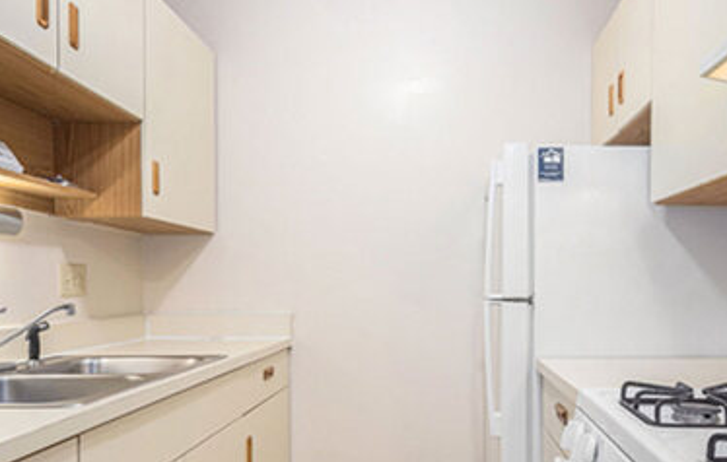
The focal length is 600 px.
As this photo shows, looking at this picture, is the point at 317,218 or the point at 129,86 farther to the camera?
the point at 317,218

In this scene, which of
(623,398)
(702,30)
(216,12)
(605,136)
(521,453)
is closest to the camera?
(623,398)

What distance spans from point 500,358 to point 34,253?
4.88 ft

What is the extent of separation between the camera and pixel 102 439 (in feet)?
3.76

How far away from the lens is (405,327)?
2544 mm

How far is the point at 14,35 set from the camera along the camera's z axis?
4.68ft

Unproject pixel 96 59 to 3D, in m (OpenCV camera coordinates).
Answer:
(-0.73, -0.47, 1.75)

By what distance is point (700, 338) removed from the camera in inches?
69.3

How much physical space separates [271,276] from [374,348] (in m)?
0.54

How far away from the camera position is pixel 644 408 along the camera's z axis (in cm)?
104

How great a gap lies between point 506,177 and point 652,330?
658 mm

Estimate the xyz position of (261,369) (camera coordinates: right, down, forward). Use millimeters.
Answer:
(-362, 508, 2186)

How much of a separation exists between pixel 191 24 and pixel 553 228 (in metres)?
1.84

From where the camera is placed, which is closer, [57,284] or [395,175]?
[57,284]

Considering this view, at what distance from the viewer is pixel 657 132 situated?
1.70 m

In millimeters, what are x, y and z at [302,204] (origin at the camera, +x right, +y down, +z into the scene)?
(-254, -107, 2624)

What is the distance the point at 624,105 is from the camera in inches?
79.5

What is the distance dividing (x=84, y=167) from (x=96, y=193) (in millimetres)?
103

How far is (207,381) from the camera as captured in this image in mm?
1647

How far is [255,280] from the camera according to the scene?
103 inches

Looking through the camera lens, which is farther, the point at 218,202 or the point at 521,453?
the point at 218,202

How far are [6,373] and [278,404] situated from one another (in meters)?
1.04

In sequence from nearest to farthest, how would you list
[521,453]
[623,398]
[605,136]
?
[623,398]
[521,453]
[605,136]
